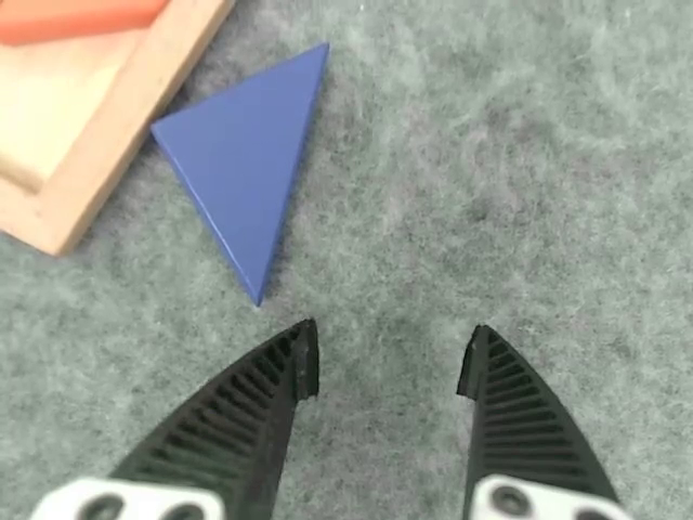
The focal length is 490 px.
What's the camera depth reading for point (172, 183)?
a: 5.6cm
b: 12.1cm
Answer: b
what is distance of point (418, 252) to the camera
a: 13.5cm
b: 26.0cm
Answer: a
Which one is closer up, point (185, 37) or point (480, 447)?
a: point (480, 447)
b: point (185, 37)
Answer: a
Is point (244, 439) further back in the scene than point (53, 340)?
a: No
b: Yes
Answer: a
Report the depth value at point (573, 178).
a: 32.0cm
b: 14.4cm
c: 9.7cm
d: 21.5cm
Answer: b
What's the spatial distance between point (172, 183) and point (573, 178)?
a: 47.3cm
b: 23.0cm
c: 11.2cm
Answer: c
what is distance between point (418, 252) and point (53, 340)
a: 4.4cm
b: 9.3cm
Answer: b
